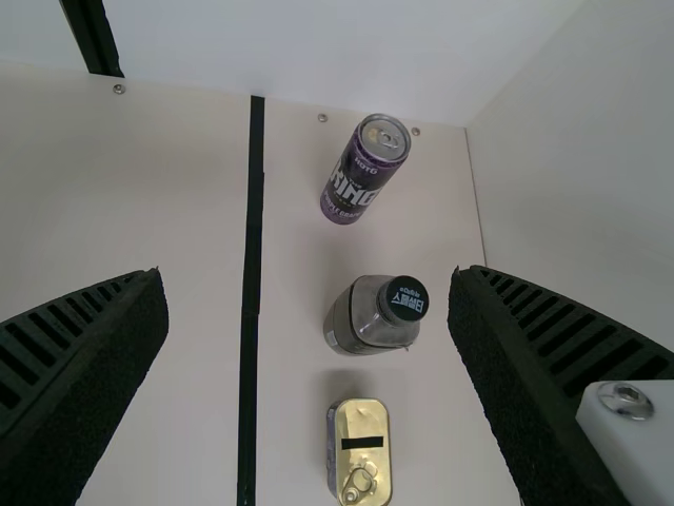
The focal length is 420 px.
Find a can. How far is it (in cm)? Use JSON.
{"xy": [377, 148], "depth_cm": 39.3}
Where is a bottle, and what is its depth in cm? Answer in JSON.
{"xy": [373, 318], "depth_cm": 34.8}
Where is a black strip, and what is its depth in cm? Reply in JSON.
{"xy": [85, 15], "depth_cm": 43.0}
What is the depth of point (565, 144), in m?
0.450
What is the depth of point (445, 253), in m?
0.553
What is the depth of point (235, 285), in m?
0.464
